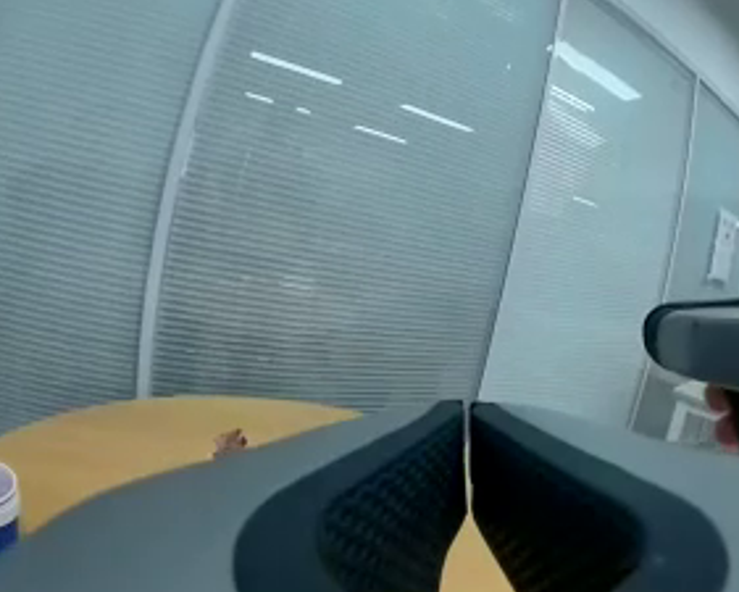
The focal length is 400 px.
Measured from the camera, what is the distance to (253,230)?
44.03 inches

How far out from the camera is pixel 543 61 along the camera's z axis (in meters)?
1.222

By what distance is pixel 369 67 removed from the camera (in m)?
1.074

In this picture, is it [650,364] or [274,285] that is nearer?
[274,285]

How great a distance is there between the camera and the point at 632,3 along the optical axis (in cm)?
127.2

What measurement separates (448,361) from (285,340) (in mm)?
570

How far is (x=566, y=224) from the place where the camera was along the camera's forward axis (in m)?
1.433

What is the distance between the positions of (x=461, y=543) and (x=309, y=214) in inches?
35.19

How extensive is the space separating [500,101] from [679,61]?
4.309ft

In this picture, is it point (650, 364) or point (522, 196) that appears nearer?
point (522, 196)

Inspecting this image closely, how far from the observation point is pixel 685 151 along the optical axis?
1.585m

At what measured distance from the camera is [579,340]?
63.22 inches

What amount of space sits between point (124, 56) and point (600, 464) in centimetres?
125.0

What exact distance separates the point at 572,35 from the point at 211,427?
1.764 m

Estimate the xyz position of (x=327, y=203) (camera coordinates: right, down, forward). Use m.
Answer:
(-0.128, -0.265, 1.157)

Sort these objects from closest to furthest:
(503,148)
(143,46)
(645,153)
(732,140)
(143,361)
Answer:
1. (143,46)
2. (143,361)
3. (503,148)
4. (645,153)
5. (732,140)

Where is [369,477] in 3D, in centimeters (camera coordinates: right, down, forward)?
(-0.1, 3.8, 8.3)

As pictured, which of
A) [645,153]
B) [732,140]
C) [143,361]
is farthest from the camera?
[732,140]

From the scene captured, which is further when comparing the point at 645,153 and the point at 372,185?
the point at 645,153

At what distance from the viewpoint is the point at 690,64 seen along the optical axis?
1.457m

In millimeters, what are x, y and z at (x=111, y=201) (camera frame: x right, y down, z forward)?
(-684, -217, 983)

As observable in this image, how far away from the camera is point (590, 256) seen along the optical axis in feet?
4.965

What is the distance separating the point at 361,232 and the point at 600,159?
1.081 metres
